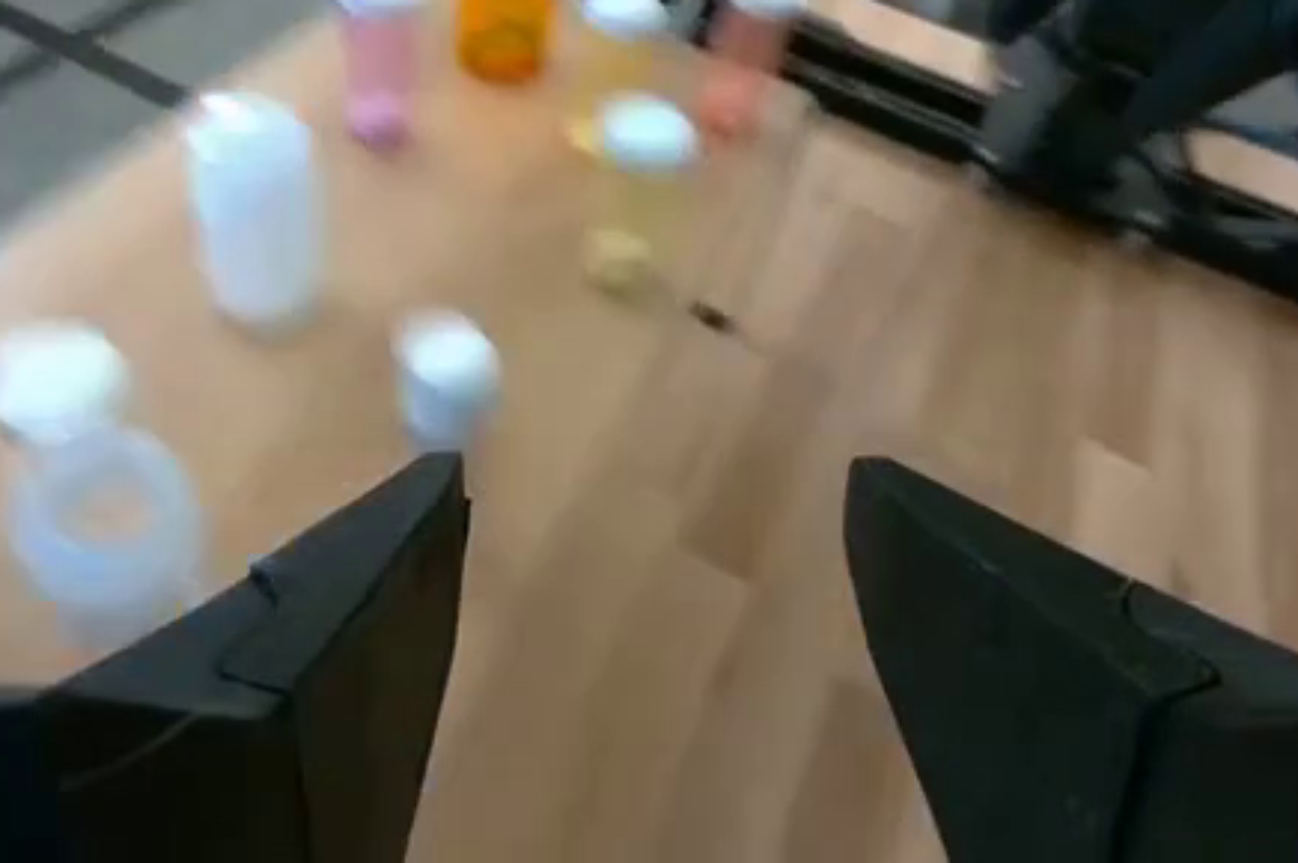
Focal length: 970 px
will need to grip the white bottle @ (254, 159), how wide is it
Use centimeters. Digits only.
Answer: 3.4
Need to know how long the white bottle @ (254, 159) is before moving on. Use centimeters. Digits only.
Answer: 6.7
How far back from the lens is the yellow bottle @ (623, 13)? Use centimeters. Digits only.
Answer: 32.0
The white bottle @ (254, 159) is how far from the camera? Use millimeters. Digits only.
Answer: 260
